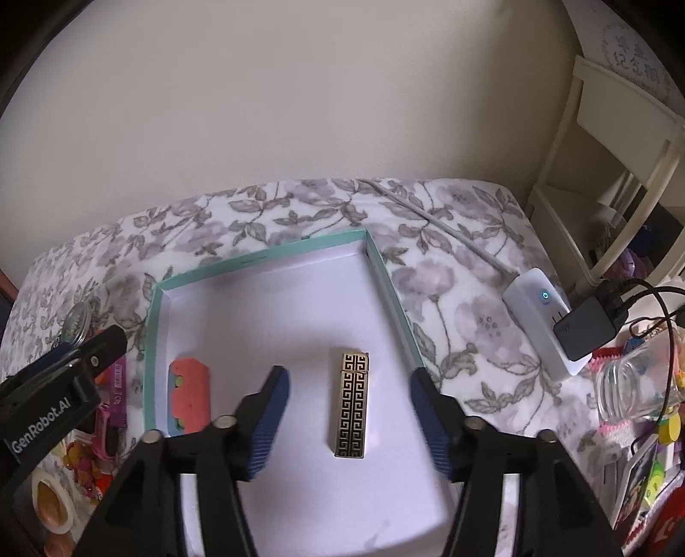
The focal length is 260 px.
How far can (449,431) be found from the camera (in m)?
0.068

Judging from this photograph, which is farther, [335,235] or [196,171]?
[196,171]

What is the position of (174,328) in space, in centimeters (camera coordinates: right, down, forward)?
(-17.7, 2.8, 22.8)

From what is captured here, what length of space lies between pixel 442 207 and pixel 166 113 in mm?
417

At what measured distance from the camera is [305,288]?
0.248 metres

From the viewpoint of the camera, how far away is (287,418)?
0.613 ft

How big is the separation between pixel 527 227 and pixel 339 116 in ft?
0.983

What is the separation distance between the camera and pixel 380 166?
1.135ft

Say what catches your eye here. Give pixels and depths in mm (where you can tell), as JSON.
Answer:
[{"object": "white power strip", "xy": [540, 317], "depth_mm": 198}, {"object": "block", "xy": [191, 396], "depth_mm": 174}, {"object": "black adapter", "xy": [587, 328]}, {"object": "box", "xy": [257, 259], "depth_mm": 243}, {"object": "glass jar", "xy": [634, 386]}]

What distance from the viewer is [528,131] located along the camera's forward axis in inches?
10.95

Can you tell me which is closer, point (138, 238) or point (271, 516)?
point (271, 516)

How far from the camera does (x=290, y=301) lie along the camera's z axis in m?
0.241

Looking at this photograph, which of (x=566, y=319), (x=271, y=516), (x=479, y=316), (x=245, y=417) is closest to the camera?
(x=245, y=417)

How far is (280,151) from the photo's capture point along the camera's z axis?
1.037 feet

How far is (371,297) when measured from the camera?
241 mm

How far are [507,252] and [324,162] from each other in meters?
0.272

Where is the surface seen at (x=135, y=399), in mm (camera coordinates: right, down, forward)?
(-216, 100, 190)

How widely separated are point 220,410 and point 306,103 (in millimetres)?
358
